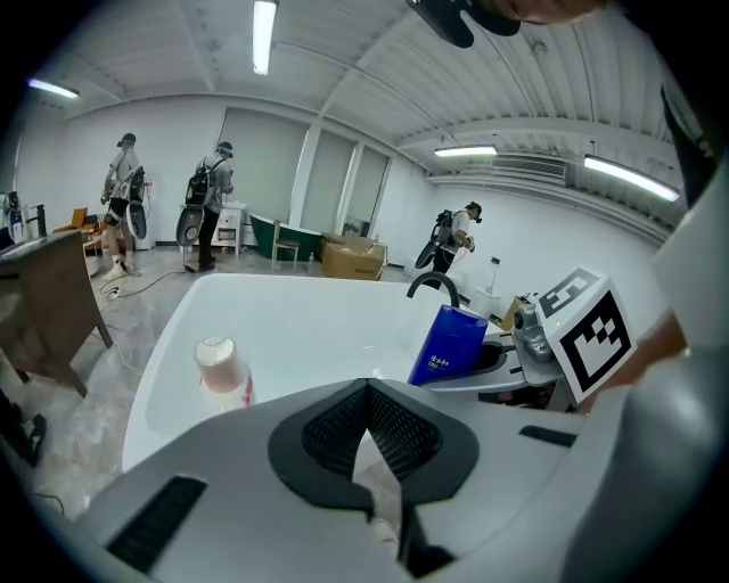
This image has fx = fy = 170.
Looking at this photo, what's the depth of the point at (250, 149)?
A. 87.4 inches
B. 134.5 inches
A
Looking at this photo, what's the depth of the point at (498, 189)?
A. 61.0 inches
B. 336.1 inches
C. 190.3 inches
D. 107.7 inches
D
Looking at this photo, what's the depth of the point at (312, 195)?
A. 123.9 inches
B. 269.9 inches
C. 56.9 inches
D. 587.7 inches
A
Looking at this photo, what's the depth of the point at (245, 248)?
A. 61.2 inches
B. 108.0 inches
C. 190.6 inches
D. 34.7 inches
B
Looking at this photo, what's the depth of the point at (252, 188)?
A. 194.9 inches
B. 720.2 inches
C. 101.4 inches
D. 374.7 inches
C
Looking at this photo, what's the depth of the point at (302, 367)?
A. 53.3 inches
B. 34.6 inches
B
